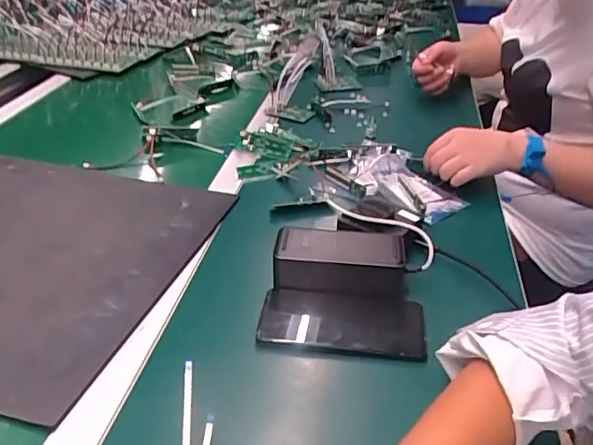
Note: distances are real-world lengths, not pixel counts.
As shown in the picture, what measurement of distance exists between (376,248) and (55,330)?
311mm

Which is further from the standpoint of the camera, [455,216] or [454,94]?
[454,94]

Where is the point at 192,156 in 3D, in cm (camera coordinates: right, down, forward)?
(-15.5, -9.9, 81.8)

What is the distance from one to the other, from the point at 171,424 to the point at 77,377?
8.9 centimetres

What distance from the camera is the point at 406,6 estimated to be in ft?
5.12

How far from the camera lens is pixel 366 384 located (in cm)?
46.4

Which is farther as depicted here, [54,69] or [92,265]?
[54,69]

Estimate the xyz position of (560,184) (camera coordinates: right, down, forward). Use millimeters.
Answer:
(347, -50, 701)

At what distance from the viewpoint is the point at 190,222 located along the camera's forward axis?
633 mm

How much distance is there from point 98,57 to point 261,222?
61.2 centimetres

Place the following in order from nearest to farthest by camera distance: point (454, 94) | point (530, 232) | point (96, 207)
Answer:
point (96, 207) < point (530, 232) < point (454, 94)

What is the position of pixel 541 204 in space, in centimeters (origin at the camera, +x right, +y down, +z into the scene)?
(39.0, -2.8, 85.2)

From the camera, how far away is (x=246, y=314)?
1.787 ft

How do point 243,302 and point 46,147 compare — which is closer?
point 243,302

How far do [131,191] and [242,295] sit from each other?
0.23 metres

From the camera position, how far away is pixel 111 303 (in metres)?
0.53

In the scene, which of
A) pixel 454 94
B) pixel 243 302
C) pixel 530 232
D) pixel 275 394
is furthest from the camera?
pixel 454 94

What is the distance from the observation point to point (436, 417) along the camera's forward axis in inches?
14.29

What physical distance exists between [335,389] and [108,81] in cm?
83.9

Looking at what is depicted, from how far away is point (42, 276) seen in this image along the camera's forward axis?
1.835 feet

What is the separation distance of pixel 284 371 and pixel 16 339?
9.55 inches

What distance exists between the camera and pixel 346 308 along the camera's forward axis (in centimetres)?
53.1

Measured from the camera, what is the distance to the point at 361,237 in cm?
55.2
